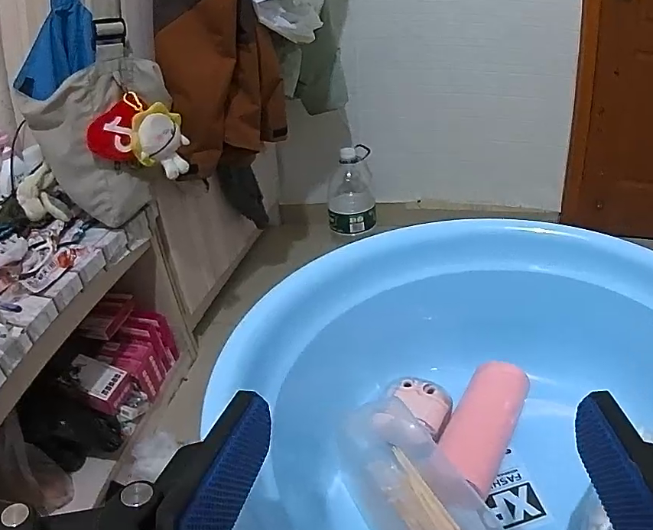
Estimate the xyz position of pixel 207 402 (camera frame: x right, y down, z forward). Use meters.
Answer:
(-0.046, 0.051, 0.169)

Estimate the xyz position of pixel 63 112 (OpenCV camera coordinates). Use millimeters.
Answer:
(-490, -268, 726)

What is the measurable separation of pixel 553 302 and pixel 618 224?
4.766ft

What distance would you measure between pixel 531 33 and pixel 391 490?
1392 millimetres

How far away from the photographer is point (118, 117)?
0.742 m

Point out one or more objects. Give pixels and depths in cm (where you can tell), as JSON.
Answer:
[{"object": "clear toothpick box", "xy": [424, 510]}, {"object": "water bottle", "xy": [352, 197]}, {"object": "pink cylinder", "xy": [489, 426], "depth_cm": 22.0}, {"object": "light blue basin", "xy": [501, 231], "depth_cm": 26.5}]

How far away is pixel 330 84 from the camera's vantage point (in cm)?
122.4

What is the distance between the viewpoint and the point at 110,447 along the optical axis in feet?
2.725

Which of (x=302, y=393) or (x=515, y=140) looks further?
(x=515, y=140)

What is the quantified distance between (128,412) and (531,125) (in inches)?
53.98

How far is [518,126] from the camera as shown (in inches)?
53.32

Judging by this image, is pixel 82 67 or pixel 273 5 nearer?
pixel 82 67

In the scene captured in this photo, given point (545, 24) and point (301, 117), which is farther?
point (301, 117)

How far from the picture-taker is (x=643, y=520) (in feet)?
0.204

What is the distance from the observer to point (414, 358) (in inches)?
10.56

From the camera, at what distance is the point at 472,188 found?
1512mm

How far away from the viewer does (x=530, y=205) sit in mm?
1484

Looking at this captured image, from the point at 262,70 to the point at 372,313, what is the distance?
82.9 centimetres
